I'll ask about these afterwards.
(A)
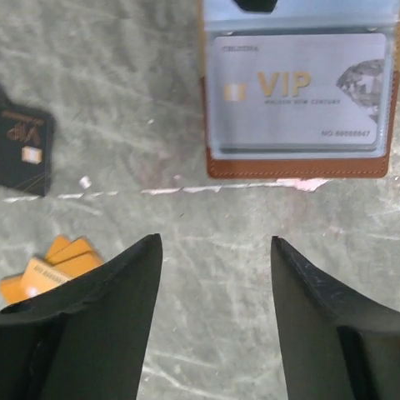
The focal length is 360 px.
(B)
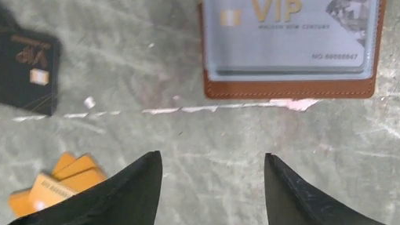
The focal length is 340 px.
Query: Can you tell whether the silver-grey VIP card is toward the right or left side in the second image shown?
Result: right
